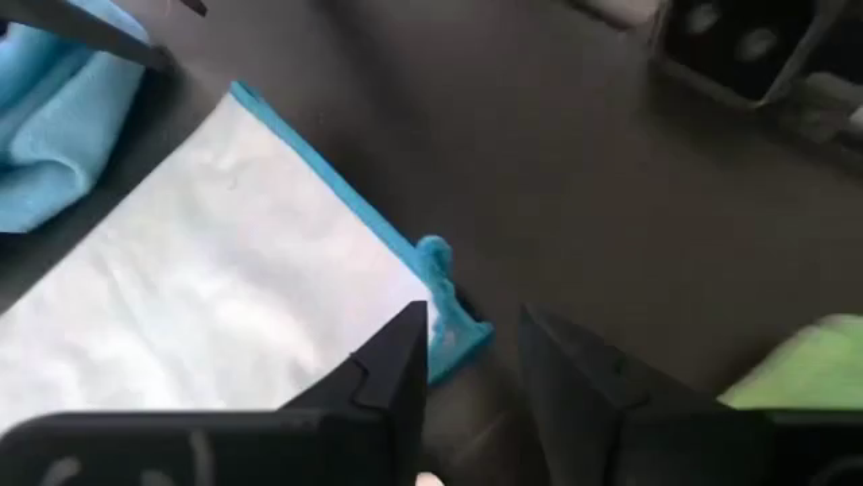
Q1. If we only count the gripper's forward direction, how far is the towel near column 68, row 85 from the fingertips? Answer in mm. Answer in JSON.
A1. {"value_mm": 140}

Q2. Which way, and how far, should the hand shift sideways to be centered on the towel near column 68, row 85? Answer in mm. Answer in JSON. Count right as positive.
A2. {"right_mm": -200}

Q3. Is it an upward or downward move in the gripper's image to point at the towel near column 68, row 85? Answer in JSON.
A3. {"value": "up"}

